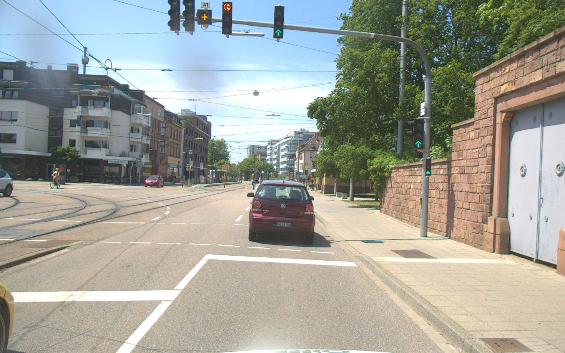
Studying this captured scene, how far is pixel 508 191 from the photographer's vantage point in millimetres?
10164

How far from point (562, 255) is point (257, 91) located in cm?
3454

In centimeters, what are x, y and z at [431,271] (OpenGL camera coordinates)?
(236, -152, -777)

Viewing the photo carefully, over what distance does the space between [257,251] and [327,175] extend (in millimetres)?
42459

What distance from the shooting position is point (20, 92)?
2463 inches

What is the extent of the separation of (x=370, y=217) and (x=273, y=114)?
39117 mm

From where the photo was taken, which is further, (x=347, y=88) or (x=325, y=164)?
(x=325, y=164)

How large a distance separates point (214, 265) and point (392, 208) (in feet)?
42.2

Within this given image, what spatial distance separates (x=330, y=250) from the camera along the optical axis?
10.8 metres

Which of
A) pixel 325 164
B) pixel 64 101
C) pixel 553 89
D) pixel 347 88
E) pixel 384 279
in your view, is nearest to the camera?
pixel 384 279

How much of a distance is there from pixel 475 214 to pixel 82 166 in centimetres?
6672

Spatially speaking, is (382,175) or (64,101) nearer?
(382,175)

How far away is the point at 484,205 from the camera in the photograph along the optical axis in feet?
35.3

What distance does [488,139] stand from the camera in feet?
35.1

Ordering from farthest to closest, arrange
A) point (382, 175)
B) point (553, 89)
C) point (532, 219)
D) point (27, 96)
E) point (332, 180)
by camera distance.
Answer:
1. point (27, 96)
2. point (332, 180)
3. point (382, 175)
4. point (532, 219)
5. point (553, 89)

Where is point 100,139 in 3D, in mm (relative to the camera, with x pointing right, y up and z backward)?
(-26971, 4708, -68736)

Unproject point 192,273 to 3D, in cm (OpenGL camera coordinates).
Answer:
(-148, -148, -743)

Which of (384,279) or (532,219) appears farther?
(532,219)

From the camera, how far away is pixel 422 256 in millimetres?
9322

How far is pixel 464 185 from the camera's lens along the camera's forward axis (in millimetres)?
11990

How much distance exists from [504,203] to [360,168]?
27.9 metres

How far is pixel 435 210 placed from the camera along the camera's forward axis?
1436cm

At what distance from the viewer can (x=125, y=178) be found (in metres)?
70.9
